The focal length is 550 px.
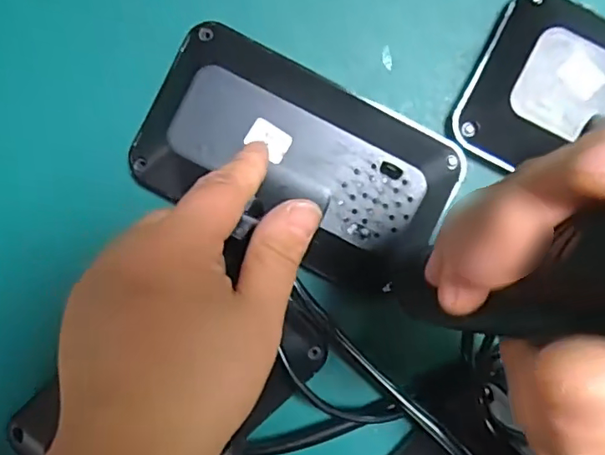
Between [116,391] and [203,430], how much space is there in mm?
33

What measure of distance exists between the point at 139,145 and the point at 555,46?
0.213m

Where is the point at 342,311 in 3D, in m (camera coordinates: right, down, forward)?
(0.021, 0.044, 0.287)

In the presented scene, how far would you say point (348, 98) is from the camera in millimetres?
295

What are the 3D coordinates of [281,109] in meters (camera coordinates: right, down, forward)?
(-0.010, -0.058, 0.272)

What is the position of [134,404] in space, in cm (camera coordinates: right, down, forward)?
(-5.8, 6.0, 18.9)

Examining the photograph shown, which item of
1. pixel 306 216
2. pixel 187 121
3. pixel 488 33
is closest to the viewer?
pixel 306 216

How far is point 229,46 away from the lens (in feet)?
0.937

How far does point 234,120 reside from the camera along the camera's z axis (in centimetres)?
27.0

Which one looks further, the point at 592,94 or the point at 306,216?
the point at 592,94

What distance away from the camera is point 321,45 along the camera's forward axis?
298mm

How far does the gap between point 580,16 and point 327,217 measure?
16.5 cm

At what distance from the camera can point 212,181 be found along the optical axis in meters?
0.231

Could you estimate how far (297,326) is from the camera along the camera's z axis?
11.28 inches

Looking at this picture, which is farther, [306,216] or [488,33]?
[488,33]

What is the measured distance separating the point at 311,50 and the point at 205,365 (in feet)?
0.583

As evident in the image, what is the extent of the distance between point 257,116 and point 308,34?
0.062 metres

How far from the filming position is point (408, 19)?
11.96 inches

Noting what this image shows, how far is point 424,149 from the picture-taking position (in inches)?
11.17

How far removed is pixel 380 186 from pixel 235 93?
84mm

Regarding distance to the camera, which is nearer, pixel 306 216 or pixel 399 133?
pixel 306 216

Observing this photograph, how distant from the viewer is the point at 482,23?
0.978 feet

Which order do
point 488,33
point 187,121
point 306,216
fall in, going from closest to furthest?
point 306,216 → point 187,121 → point 488,33
